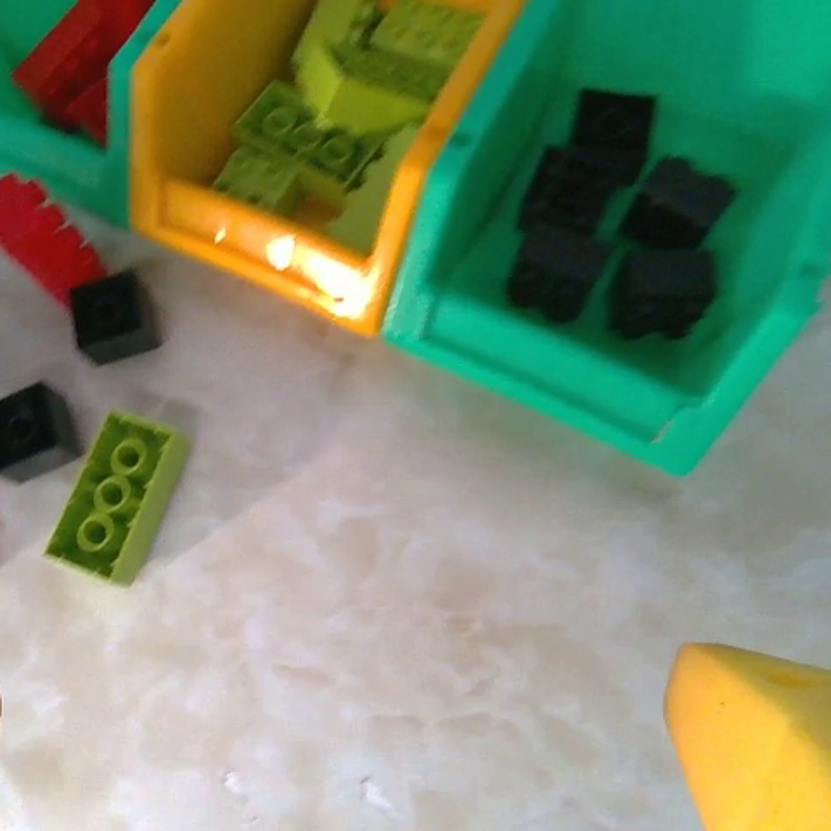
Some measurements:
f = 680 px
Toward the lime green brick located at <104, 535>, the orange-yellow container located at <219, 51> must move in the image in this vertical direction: down.
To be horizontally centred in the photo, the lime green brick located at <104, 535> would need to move right.
